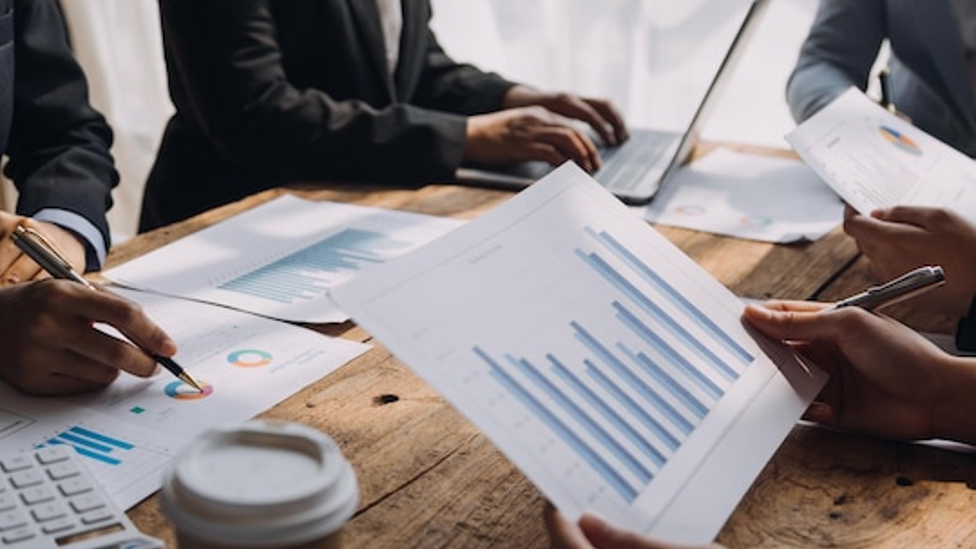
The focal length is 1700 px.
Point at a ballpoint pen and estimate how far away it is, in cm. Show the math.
Pixel: (67, 272)
Edge pixels: (17, 229), (201, 390)
Span in the image = sqrt((201 - 17)^2 + (390 - 229)^2) = 244 px
True span ≈ 15.3 cm
Distance = focal length * true span / span in the image = 1700 * 15.3 / 244 = 106.6 cm
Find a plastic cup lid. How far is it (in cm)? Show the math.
Pixel: (259, 484)
Edge pixels: (162, 490), (355, 481)
Span in the image = sqrt((355 - 162)^2 + (490 - 481)^2) = 193 px
True span ≈ 8.0 cm
Distance = focal length * true span / span in the image = 1700 * 8.0 / 193 = 70.5 cm
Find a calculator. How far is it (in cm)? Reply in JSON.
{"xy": [9, 531], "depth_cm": 81.6}
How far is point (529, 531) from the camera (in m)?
0.884
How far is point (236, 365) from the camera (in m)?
1.067
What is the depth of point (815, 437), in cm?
100.2
